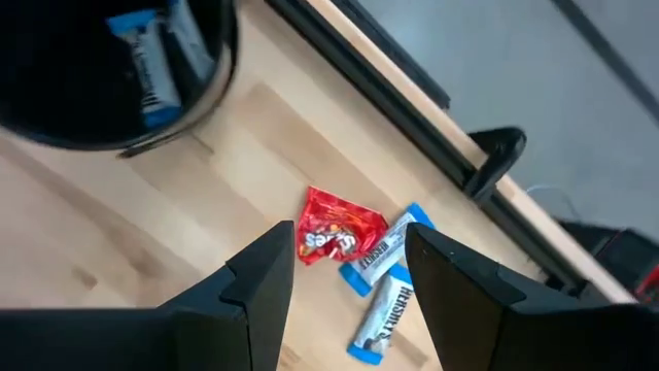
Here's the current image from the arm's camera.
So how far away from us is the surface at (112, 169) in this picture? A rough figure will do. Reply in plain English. The distance from the camera to the surface at (112, 169) is 280 millimeters.
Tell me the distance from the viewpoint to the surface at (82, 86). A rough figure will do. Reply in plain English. The surface at (82, 86) has a depth from the camera of 257 millimeters.
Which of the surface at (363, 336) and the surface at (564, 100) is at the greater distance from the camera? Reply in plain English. Of the surface at (363, 336) and the surface at (564, 100), the more remote from the camera is the surface at (564, 100).
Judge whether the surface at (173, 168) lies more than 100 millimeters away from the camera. yes
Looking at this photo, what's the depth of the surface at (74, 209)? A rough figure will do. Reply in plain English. The distance between the lens and the surface at (74, 209) is 276 millimeters.
